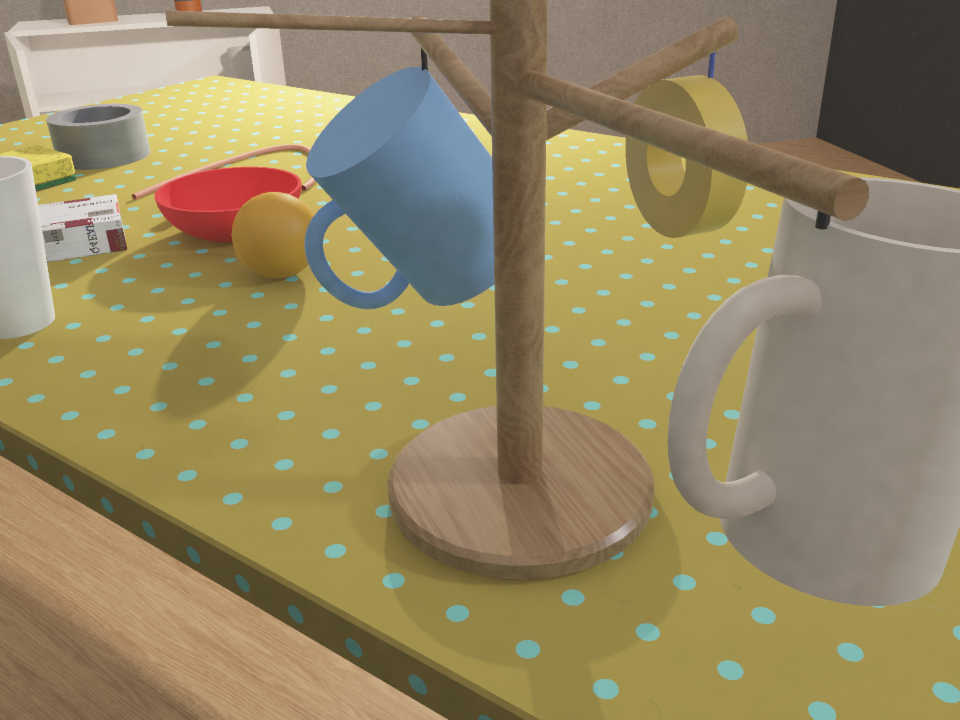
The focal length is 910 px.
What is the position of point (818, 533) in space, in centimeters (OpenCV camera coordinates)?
(9.2, 4.7, 24.8)

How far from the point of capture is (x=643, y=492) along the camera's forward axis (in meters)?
0.444

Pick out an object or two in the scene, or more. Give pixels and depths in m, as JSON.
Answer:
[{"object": "ball", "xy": [272, 234], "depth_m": 0.677}]

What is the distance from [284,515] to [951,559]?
0.317m

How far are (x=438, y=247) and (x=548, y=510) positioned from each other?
5.87 inches

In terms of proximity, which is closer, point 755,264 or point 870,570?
point 870,570

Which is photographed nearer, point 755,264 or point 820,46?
point 755,264

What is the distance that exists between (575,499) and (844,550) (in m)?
0.202

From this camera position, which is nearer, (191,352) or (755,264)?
(191,352)

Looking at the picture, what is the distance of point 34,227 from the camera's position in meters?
0.624

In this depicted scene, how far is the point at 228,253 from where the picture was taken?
2.526 feet

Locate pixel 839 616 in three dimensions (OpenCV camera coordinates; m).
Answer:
(0.153, 0.109, 0.388)

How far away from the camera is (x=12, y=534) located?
1.834 m

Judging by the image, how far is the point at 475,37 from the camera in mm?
3602

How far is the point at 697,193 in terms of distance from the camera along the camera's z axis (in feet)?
1.303

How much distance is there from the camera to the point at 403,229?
0.473 m

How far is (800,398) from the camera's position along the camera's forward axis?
0.785ft

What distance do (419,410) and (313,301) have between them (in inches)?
7.11
